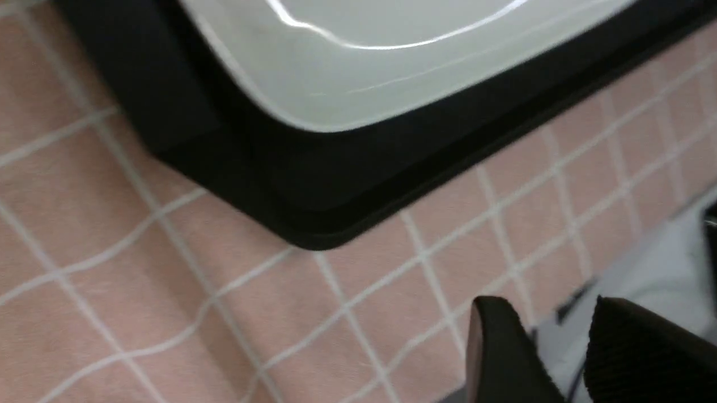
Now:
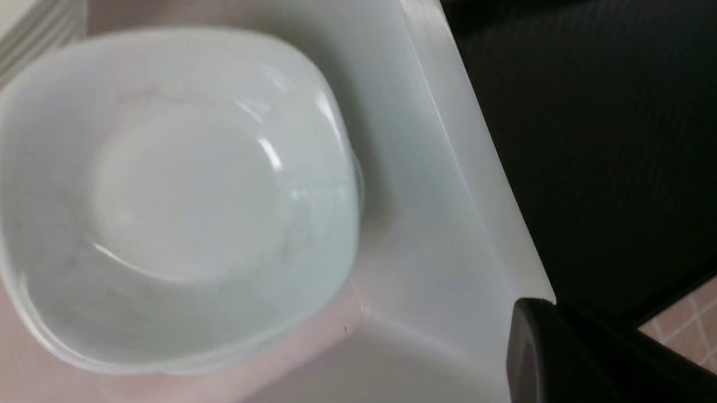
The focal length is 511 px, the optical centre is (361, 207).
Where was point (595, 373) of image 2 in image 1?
on the gripper
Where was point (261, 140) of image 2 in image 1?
out of view
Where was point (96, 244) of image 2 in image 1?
out of view
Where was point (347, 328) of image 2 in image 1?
out of view
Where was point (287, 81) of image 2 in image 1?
out of view
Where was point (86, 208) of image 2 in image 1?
out of view
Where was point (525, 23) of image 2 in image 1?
out of view
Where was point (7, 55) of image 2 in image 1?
out of view
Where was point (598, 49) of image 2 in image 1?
out of view
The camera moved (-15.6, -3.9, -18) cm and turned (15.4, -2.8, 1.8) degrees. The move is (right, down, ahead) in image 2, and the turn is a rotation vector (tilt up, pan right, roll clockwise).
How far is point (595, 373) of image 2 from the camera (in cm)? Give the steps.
Match in image 1: it moves with the camera, so can't triangulate
Depth by eye: about 9.1 cm
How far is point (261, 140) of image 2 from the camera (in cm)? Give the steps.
Match in image 1: out of view, so can't triangulate
Depth by eye: about 20.7 cm
